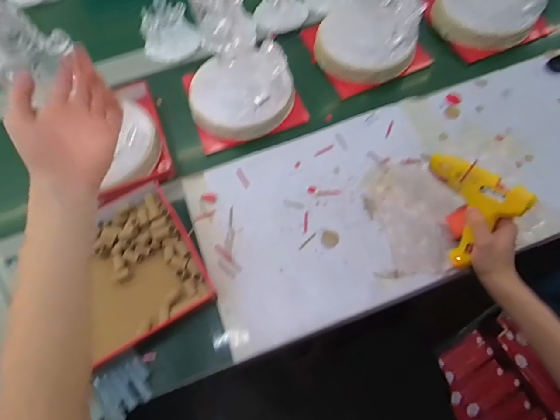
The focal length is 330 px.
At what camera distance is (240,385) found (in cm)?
74.4

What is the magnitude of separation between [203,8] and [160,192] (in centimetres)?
30.4

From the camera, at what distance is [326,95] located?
82.2cm

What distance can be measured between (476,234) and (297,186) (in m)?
0.295

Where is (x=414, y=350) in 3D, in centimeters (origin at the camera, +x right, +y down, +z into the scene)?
(28.3, 29.6, 69.8)

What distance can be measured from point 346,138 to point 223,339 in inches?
16.98

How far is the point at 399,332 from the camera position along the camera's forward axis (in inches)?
28.15

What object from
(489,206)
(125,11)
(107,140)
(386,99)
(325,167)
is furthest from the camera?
(125,11)

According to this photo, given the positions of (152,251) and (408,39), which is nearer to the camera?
(152,251)

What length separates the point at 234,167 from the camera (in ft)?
2.084

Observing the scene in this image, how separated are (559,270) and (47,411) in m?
1.189

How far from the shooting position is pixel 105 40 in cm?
106.6

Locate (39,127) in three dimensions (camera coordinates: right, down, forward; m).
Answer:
(-0.233, -0.080, 0.321)

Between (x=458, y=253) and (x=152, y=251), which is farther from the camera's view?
(x=152, y=251)

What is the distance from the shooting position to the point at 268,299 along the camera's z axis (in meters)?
0.537

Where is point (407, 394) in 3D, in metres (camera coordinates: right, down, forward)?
(0.269, 0.389, 0.698)

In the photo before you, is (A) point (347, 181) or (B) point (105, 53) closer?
(A) point (347, 181)

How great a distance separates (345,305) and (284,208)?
195 millimetres

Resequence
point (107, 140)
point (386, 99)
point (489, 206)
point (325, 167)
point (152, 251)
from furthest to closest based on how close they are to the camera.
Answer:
point (386, 99), point (325, 167), point (152, 251), point (489, 206), point (107, 140)

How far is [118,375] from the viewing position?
48.7 centimetres

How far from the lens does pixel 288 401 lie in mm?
745

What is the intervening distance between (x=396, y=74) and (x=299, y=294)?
0.508 m

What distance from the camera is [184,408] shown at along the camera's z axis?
2.283 feet
